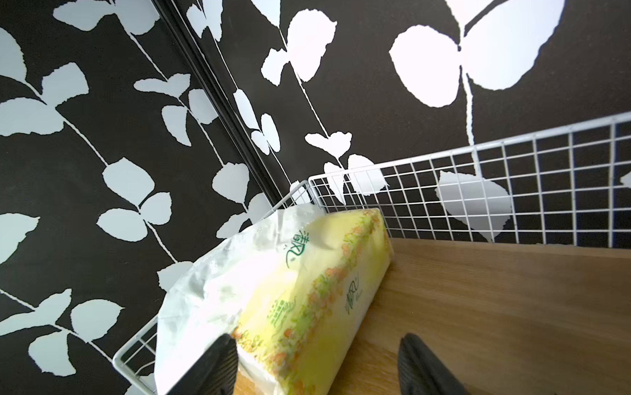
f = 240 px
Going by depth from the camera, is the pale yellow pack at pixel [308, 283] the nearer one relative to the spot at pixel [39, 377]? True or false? true
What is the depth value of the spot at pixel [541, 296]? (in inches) 5.0 in
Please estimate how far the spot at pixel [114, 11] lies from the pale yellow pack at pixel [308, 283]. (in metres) 0.673 m
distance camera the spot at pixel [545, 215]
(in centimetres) 24.8 cm
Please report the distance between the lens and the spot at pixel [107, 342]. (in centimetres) 48.2 cm
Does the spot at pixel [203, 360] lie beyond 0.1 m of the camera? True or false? false
